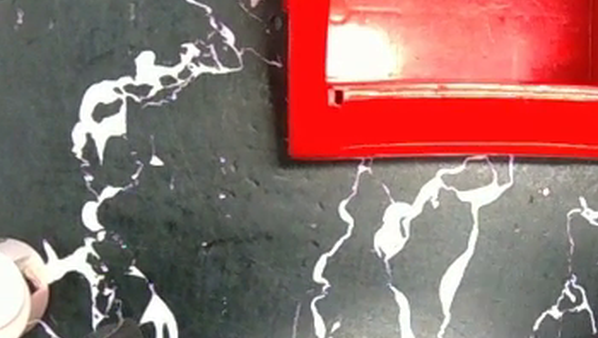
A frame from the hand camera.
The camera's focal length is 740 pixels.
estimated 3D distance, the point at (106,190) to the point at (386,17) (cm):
11
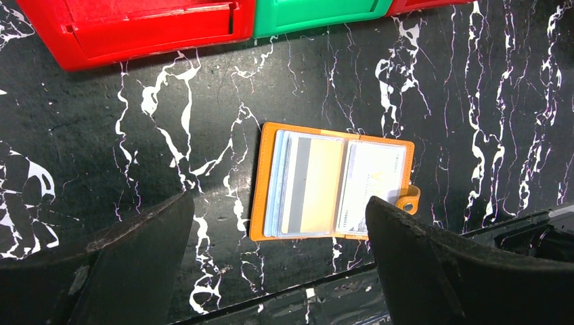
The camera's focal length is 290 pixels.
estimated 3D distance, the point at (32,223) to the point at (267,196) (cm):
17
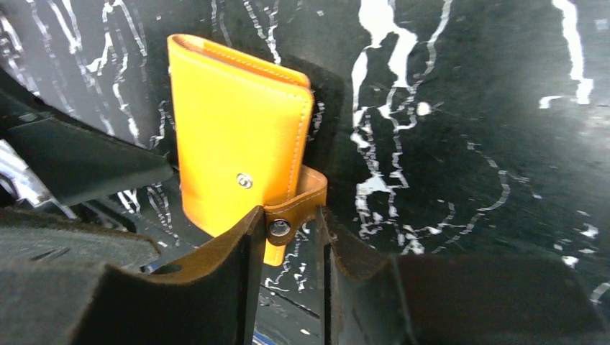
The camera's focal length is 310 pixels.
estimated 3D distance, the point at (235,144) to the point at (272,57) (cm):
4
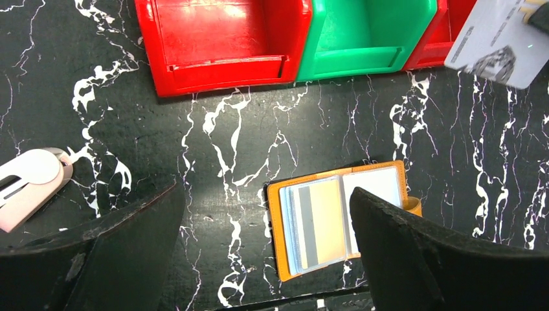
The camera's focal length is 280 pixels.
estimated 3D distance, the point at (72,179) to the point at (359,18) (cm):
32
